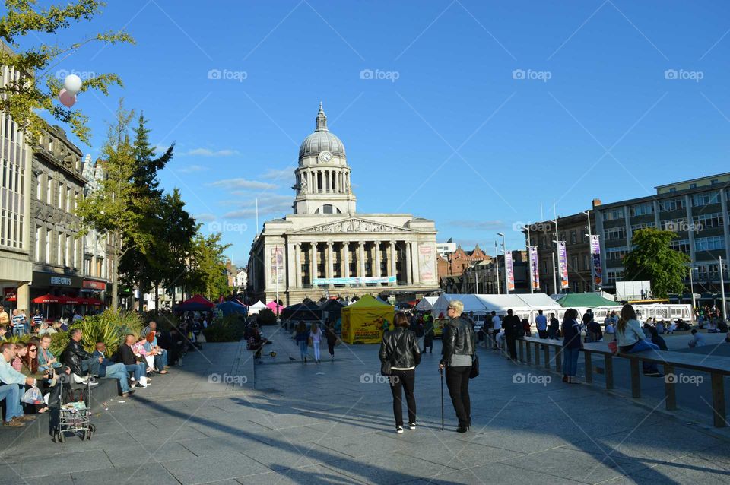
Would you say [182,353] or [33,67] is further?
[182,353]

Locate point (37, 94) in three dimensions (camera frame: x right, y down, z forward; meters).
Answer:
(-6.79, -3.07, 12.58)

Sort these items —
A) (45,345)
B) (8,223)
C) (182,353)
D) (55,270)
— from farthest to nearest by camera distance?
1. (55,270)
2. (8,223)
3. (182,353)
4. (45,345)

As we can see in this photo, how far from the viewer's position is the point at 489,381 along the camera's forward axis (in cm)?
1420

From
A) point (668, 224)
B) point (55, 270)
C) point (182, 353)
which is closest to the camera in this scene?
point (182, 353)

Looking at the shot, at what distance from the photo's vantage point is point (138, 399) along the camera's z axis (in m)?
13.0

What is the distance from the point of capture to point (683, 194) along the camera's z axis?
66875mm

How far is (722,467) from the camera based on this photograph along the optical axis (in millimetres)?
6266

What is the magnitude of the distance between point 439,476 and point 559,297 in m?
38.5

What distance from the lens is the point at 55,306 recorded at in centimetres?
3909

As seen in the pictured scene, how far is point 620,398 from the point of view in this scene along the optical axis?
10.9 metres

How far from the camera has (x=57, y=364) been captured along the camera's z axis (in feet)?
36.7

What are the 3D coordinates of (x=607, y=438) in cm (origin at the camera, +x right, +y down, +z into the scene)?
(310, 250, 774)

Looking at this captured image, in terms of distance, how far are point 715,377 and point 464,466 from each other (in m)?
4.14

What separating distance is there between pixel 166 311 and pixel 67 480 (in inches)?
1576

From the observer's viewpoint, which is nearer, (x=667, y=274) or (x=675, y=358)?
(x=675, y=358)

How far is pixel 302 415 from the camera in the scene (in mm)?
10289

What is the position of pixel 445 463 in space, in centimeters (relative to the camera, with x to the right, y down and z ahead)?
(91, 249, 683)

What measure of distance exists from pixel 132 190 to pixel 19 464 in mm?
24126

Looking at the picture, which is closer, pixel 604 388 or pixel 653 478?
pixel 653 478

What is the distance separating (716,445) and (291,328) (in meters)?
41.6

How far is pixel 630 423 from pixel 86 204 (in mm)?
25396

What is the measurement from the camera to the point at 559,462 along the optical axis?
6676mm
